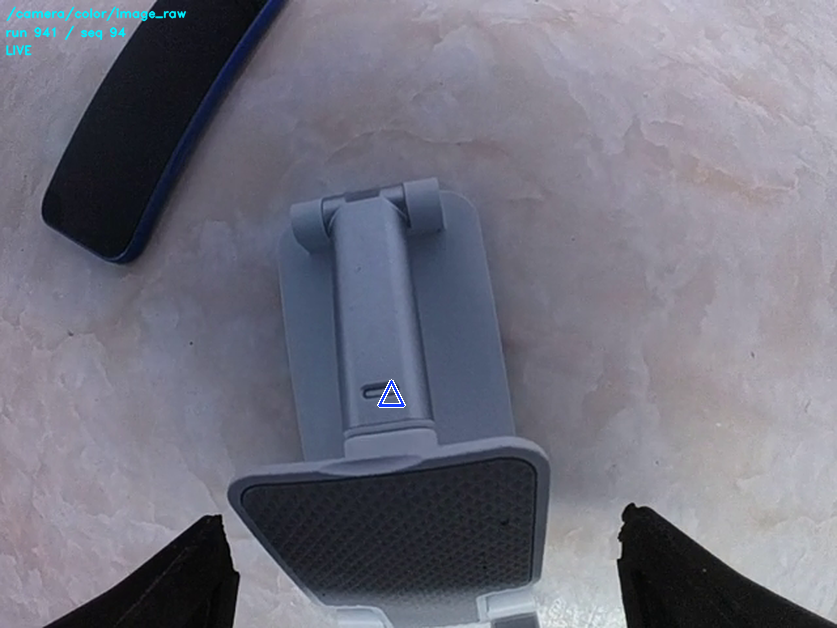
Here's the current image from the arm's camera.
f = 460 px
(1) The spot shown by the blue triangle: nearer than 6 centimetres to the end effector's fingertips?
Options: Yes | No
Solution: Yes
